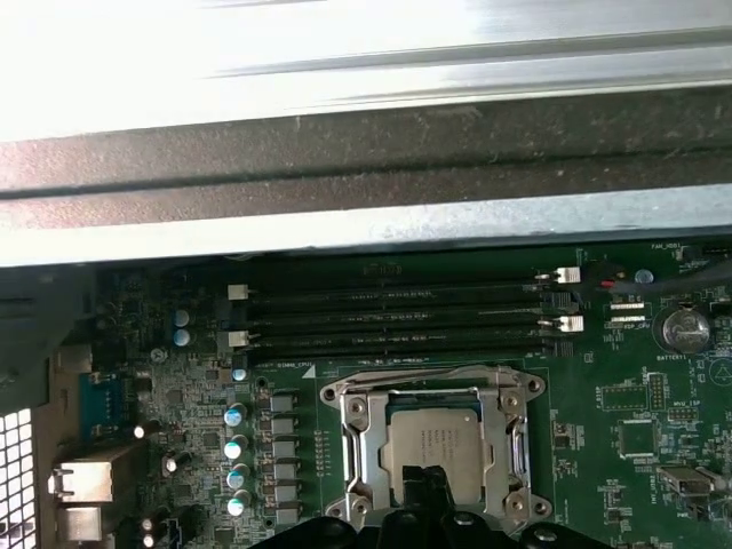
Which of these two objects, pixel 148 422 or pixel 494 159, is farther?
pixel 148 422

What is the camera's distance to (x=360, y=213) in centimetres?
6.3

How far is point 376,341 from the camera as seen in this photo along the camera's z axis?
0.687ft

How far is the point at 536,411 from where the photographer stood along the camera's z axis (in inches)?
8.12

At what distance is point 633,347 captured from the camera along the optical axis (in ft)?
0.672

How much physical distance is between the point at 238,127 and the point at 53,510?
0.677 ft

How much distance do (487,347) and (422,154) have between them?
159mm

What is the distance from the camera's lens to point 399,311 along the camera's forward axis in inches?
8.21

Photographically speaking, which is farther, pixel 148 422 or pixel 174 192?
pixel 148 422

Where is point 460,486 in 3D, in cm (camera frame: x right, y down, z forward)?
(4.1, 9.2, 20.0)

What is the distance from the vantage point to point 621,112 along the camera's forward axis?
0.196 feet

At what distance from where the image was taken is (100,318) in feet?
0.708

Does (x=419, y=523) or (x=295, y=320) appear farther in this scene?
(x=295, y=320)

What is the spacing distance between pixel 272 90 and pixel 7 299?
0.409 feet

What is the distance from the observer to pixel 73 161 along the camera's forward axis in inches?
2.53

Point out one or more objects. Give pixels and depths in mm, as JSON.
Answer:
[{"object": "case wall", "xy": [367, 172], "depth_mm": 63}, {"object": "cpu cover", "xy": [357, 440], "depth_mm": 205}, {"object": "coin battery", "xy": [685, 328], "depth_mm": 198}]

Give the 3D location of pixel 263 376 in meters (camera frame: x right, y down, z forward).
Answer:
(-0.048, 0.046, 0.214)

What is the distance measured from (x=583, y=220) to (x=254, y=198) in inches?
1.79
